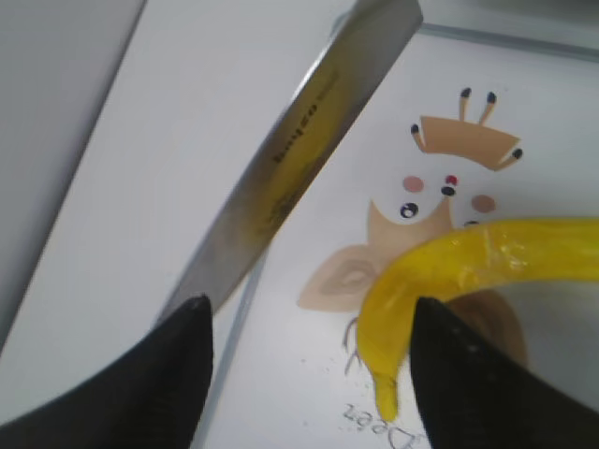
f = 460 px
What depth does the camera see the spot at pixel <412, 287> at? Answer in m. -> 0.251
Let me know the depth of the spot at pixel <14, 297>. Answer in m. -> 0.386
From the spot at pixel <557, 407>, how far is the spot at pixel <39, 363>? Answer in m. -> 0.388
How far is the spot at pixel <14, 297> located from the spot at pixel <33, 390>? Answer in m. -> 0.078
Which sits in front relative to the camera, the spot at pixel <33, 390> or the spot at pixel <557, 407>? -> spot at pixel <557, 407>
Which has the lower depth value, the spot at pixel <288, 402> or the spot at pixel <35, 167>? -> spot at pixel <288, 402>
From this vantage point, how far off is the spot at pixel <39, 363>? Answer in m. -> 0.361
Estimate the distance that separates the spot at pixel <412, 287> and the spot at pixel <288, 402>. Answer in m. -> 0.113
